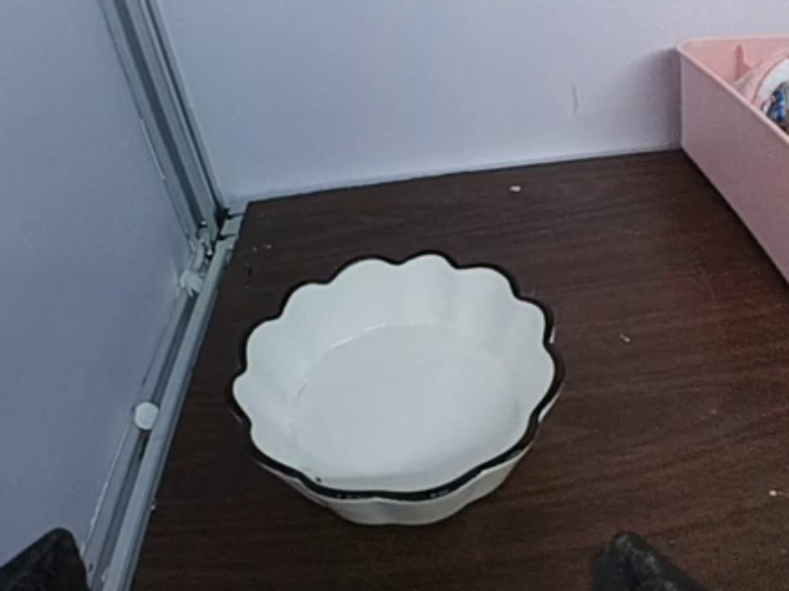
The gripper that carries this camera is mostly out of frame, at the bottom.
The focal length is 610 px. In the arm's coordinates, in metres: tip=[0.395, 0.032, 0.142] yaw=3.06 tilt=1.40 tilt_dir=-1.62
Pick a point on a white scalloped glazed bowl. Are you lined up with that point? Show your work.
White scalloped glazed bowl: at (394, 387)
Spot straight below the gripper: below the picture
Error right in the picture ≈ 0.004 m
Error up in the picture ≈ 0.153 m
Picture right, in the arm's axes = (cos(yaw), sin(yaw)) = (cos(3.06), sin(3.06)) = (-0.997, 0.082)
Picture up, in the arm's axes = (-sin(yaw), cos(yaw)) = (-0.082, -0.997)
Move = error right · picture right + error up · picture up = 0.004 · (-0.997, 0.082) + 0.153 · (-0.082, -0.997) = (-0.017, -0.152) m
Goal = tip + move = (0.395, 0.032) + (-0.017, -0.152) = (0.378, -0.120) m
Length of the move = √((-0.017)² + (-0.152)²) = 0.153 m
Lined up (within 0.02 m)? 0.153 ≥ 0.02, so no
